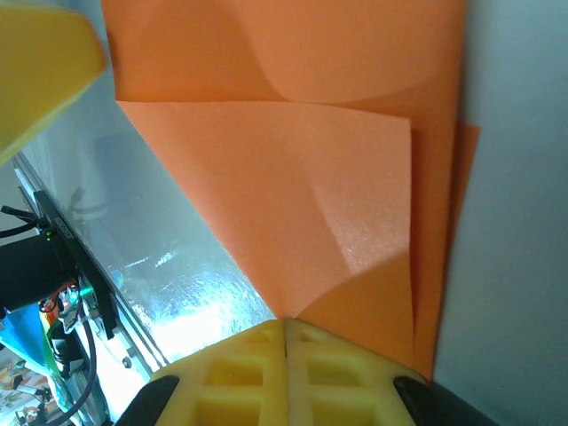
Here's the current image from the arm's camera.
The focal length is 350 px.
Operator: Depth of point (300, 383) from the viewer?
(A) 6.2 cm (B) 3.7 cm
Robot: A
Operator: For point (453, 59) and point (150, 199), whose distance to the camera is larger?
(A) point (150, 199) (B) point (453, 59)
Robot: A
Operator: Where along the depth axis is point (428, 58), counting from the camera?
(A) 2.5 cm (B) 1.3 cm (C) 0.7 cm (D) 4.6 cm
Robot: D
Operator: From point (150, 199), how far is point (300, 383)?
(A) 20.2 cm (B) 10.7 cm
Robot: B
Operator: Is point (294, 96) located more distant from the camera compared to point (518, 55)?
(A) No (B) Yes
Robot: B
